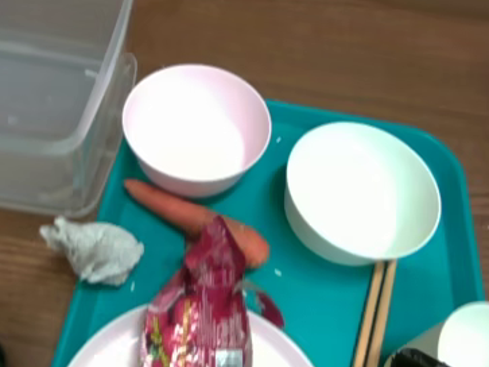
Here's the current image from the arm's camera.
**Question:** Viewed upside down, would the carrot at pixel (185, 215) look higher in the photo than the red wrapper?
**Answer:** No.

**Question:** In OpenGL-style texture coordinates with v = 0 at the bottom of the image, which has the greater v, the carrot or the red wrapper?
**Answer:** The carrot.

